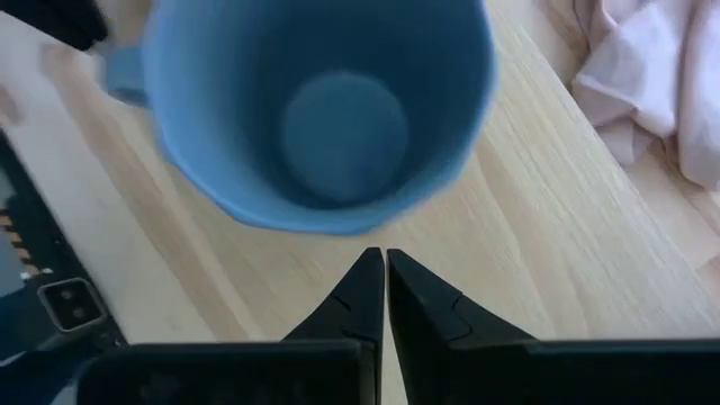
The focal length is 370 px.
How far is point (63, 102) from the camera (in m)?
0.348
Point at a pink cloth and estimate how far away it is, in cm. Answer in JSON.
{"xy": [646, 83], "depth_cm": 27.7}
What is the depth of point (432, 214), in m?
0.186
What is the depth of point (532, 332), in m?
0.179
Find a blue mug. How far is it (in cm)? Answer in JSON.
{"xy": [316, 97], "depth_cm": 17.9}
